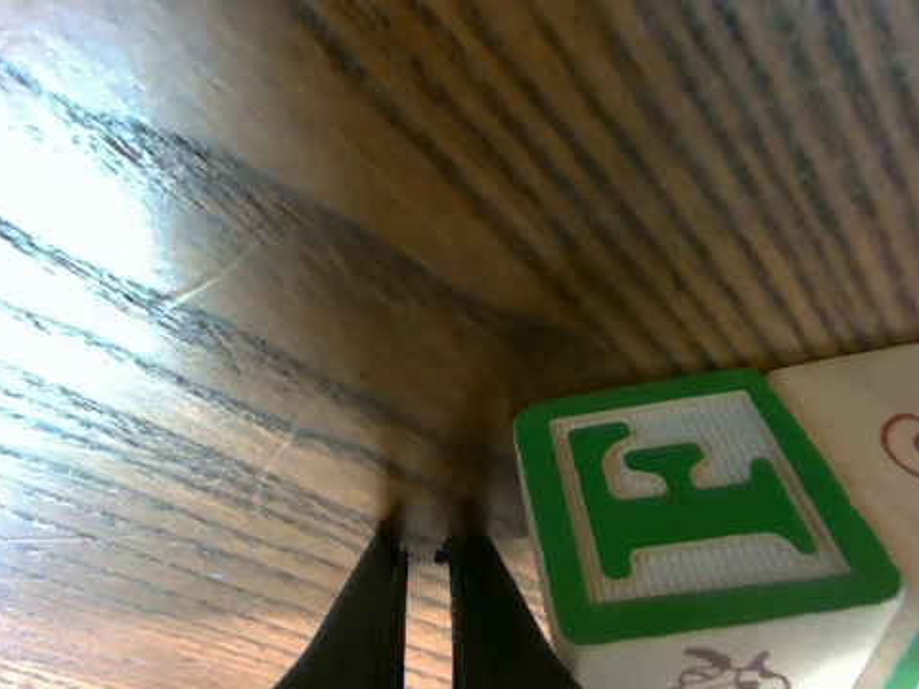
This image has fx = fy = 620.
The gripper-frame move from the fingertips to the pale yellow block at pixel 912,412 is 5 cm right, 4 cm up and 2 cm back.
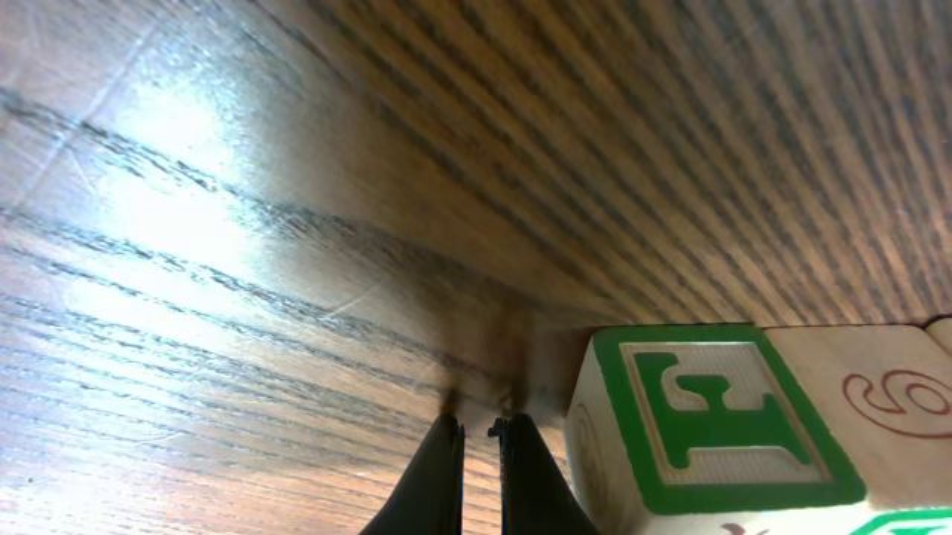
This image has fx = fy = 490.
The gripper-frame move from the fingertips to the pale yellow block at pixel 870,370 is 7 cm right, 2 cm up and 1 cm back.
